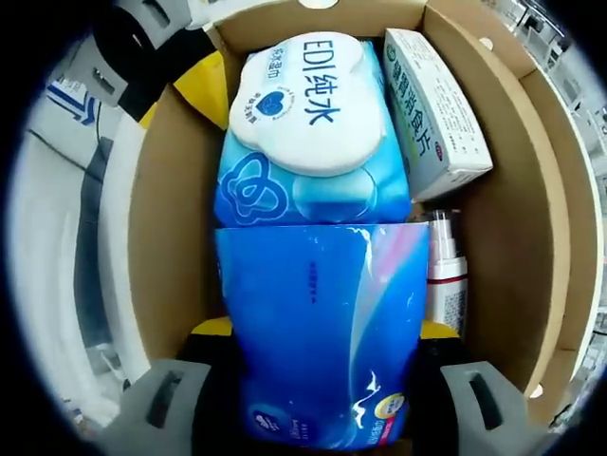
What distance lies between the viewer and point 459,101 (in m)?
0.066

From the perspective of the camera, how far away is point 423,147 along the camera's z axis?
3.35 inches

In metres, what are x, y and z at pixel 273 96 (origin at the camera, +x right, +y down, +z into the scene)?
(-0.021, -0.065, 0.079)

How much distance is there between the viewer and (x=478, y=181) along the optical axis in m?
0.076

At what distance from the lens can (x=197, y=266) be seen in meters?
0.088

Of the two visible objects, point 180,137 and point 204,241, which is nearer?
point 180,137

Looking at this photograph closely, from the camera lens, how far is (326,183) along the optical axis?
0.264 feet

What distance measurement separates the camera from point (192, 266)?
0.084 metres

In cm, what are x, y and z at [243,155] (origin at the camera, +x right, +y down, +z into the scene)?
(-3.5, -3.6, 8.6)

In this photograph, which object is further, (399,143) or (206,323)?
(399,143)

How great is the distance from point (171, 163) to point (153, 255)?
0.042m

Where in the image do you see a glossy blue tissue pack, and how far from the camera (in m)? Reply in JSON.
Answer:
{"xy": [322, 323], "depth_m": 0.070}

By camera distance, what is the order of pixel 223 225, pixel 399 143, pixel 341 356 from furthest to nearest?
pixel 399 143
pixel 223 225
pixel 341 356

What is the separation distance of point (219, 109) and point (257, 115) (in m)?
0.028

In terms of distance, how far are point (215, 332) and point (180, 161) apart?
0.273 feet

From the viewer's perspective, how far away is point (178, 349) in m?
0.063

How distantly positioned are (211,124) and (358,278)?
4.58 inches

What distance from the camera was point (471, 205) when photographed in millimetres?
84

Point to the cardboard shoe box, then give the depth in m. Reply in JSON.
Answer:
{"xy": [170, 237], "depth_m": 0.071}
